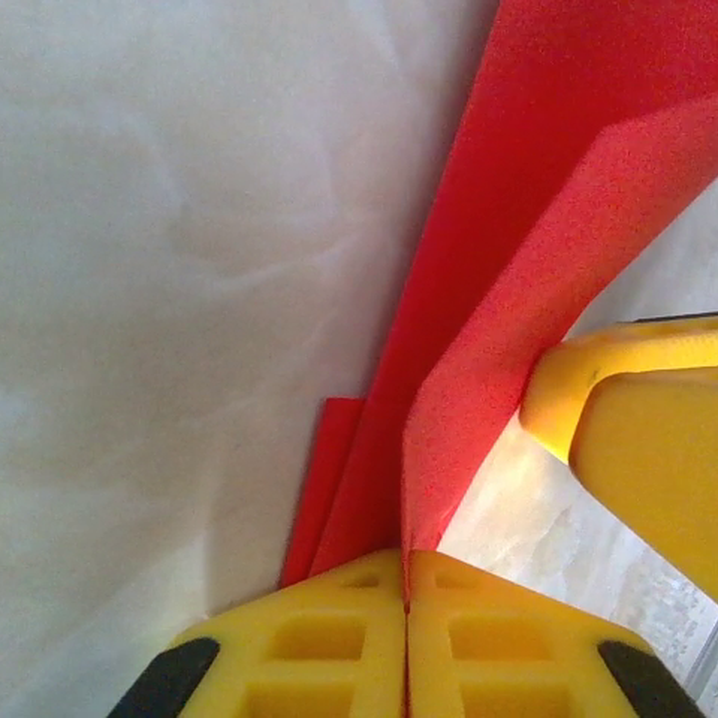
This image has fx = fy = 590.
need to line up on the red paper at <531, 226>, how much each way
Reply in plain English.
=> The sideways and vertical offset from the gripper's axis to the red paper at <531, 226> is 1.8 centimeters right and 5.2 centimeters up.
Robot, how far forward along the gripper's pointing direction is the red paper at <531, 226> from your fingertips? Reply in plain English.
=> Projected onto the approach axis, the distance from the fingertips to the red paper at <531, 226> comes to 1.9 centimeters.
